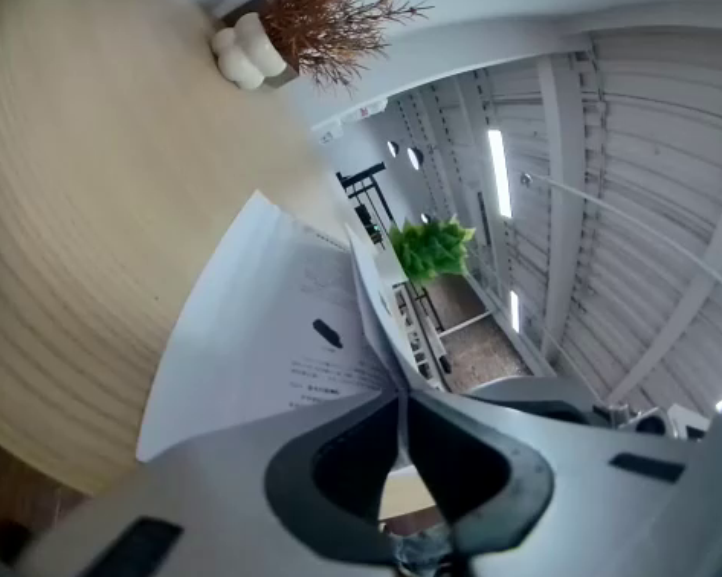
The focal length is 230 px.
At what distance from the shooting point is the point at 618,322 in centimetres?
173.0

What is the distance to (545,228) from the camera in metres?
2.54

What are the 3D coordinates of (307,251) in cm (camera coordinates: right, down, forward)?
(-6.0, -4.1, 25.9)

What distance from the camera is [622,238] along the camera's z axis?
4.520 ft

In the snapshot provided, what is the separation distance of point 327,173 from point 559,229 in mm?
2611

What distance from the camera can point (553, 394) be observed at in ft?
0.34

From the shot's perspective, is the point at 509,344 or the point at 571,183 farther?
the point at 509,344

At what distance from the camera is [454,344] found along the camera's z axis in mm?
4104

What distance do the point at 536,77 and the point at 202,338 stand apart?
3.27 m

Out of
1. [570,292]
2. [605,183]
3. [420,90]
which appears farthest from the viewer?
[420,90]

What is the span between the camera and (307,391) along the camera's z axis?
0.508 ft

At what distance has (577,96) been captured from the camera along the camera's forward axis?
3.481ft

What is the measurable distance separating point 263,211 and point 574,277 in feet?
11.93

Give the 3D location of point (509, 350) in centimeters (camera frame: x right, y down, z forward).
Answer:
(278.5, 124.2, 377.2)

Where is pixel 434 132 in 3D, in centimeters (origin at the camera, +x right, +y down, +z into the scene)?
(139.6, -325.6, 400.0)

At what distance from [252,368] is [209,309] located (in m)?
0.04

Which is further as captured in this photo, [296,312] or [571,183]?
[571,183]

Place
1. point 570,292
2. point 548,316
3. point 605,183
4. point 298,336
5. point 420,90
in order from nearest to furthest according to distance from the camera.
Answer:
point 298,336 < point 605,183 < point 570,292 < point 548,316 < point 420,90

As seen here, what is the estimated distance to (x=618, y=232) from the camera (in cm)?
139.0

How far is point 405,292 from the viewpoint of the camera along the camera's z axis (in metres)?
2.28

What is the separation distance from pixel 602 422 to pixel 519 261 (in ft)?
14.47

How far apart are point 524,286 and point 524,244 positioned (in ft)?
2.93

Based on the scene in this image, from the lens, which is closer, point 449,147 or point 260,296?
point 260,296
